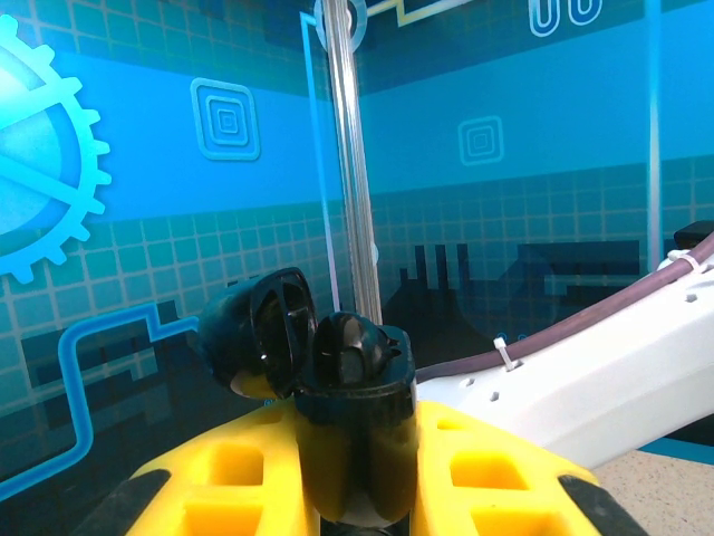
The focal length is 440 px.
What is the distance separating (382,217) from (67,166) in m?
0.538

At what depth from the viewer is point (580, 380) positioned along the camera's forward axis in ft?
0.583

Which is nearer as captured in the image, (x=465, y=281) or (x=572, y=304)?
(x=572, y=304)

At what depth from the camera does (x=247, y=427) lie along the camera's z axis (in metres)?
0.079

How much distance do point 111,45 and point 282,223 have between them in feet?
1.120

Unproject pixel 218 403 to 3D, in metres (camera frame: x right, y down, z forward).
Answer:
(-0.202, 0.198, 0.631)

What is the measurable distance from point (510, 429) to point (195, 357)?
1.697 feet

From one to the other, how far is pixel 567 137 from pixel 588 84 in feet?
0.253

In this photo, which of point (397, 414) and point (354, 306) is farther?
point (354, 306)

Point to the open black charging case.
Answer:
(351, 436)

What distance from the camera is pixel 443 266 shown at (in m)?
0.812

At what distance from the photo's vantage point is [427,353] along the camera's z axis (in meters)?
0.866

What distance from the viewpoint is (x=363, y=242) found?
877 millimetres

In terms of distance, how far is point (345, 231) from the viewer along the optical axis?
87.6 cm

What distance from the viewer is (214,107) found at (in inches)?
24.96

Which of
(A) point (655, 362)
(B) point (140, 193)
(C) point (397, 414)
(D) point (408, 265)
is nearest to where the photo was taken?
(C) point (397, 414)

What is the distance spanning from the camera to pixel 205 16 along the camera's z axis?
2.033ft

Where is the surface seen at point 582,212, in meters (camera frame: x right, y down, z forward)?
(0.346, -0.083, 0.661)
